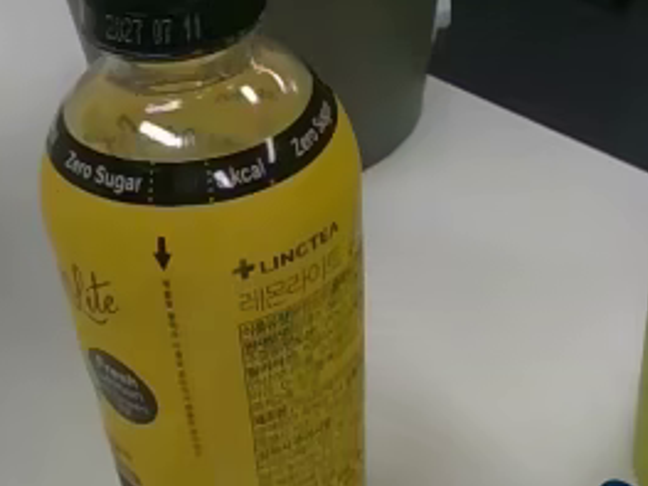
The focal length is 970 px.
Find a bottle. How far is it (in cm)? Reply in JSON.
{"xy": [203, 218], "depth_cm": 16.5}
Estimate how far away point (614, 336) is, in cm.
35.0
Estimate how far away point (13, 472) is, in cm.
32.8
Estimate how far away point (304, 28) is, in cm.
37.2
